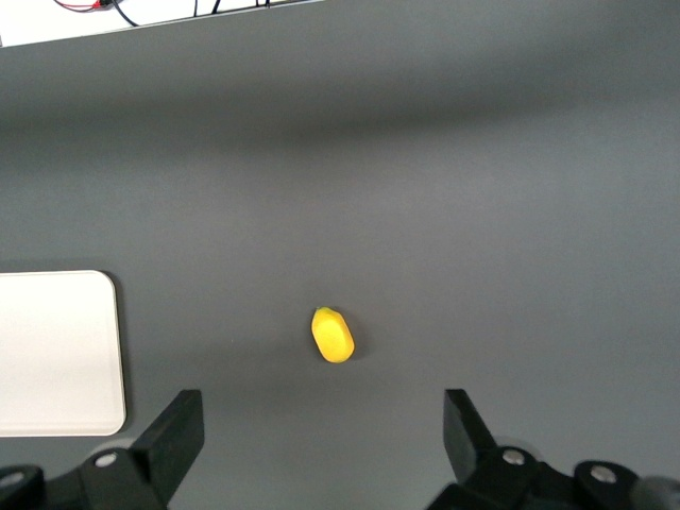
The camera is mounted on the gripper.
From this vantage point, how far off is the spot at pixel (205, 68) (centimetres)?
Roughly 59 centimetres from the viewpoint.
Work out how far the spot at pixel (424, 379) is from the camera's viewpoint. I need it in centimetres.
It's about 59 centimetres away.
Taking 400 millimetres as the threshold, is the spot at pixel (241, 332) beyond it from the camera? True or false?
True
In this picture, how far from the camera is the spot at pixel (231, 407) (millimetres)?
That's 616 millimetres.
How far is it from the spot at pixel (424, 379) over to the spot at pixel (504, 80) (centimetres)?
Just about 42 centimetres.
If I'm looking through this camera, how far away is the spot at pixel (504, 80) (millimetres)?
Somewhere near 559 millimetres.
